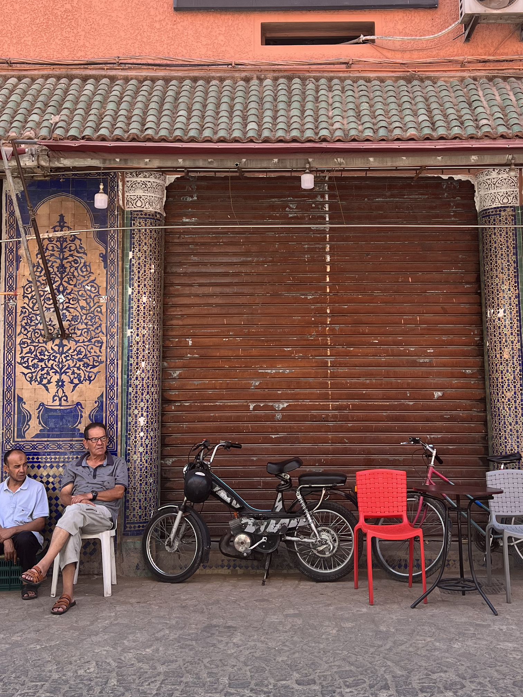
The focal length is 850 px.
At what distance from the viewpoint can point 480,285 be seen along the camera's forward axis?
857 cm

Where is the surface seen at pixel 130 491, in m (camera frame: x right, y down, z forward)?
(-1.25, 1.35, 8.29)

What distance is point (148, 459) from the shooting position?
8.32m

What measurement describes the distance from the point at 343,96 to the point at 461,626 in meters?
4.84

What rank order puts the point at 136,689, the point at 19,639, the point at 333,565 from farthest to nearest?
1. the point at 333,565
2. the point at 19,639
3. the point at 136,689

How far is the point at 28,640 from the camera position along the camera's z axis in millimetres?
6313

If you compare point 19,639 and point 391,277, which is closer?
point 19,639

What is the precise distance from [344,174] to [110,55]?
9.24ft

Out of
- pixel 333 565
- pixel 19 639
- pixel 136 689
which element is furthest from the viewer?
pixel 333 565

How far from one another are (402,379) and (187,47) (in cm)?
416

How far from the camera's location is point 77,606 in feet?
23.7

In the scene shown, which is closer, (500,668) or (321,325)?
(500,668)

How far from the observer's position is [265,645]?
611cm

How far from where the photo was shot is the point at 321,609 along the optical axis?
6.94 metres

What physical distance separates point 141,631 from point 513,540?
3.46 meters

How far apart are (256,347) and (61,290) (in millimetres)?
2010

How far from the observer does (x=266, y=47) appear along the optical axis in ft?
28.7

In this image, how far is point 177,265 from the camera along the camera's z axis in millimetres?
8639

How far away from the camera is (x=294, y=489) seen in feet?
27.4

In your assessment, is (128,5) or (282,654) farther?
(128,5)

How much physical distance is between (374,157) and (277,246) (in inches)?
61.6

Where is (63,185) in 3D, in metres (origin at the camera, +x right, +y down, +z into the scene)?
(-1.97, -1.63, 8.34)

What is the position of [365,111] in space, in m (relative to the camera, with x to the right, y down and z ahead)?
(0.97, -2.22, 7.70)
